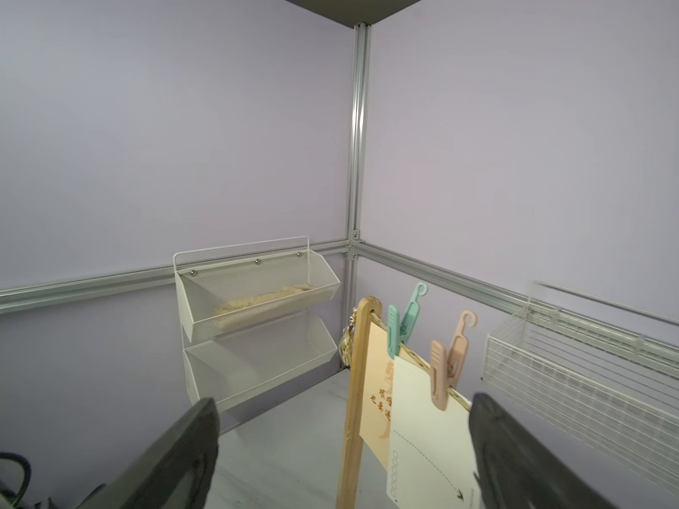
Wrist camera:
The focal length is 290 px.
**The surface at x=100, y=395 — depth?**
0.567 meters

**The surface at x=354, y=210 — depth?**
0.849 meters

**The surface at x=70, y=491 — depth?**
0.571 meters

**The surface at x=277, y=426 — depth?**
0.734 meters

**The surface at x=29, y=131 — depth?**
0.429 meters

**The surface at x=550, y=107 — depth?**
0.459 meters

